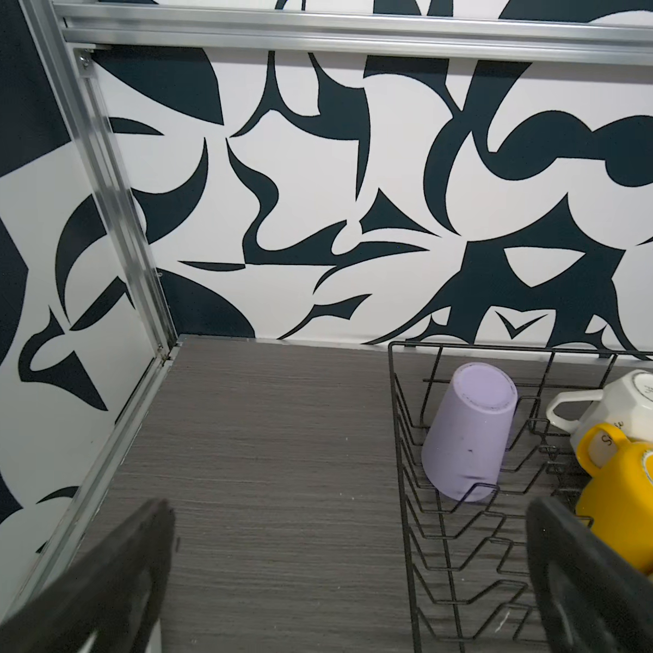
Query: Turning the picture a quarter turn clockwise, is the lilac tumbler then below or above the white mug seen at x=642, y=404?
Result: above
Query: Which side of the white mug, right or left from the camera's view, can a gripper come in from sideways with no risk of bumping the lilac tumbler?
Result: right
